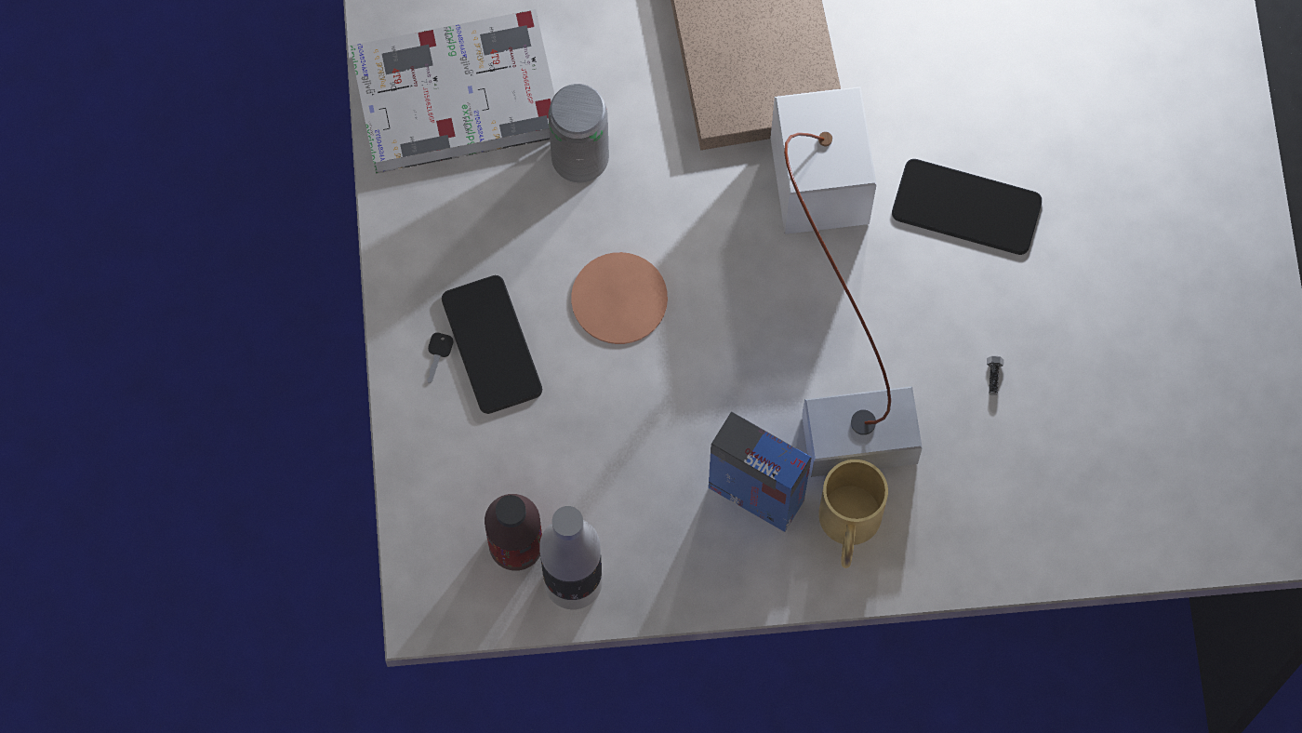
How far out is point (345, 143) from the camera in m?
4.309

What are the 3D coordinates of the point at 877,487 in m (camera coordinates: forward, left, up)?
(3.226, -0.232, -0.124)

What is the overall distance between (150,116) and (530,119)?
1106mm

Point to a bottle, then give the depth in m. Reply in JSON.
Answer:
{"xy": [513, 531], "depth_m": 3.143}

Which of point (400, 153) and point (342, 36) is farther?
point (342, 36)

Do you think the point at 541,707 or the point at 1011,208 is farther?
the point at 541,707

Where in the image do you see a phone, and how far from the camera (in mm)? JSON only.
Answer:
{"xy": [966, 206], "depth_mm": 3363}

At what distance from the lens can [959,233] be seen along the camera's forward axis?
3354mm

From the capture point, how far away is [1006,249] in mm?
3349

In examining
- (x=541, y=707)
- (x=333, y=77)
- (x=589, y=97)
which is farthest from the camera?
(x=333, y=77)

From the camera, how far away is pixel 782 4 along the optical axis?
3.412m

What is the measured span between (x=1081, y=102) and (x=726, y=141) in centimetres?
38.8

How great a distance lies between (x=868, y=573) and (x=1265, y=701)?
757mm

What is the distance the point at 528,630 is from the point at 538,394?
251 millimetres

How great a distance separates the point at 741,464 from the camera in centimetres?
312.7

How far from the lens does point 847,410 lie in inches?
127.41

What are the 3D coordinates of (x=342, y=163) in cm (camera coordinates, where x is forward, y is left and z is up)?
(430.0, 42.1, 27.7)

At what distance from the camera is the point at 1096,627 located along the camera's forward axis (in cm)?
409.5

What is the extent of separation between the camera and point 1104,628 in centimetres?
409.5
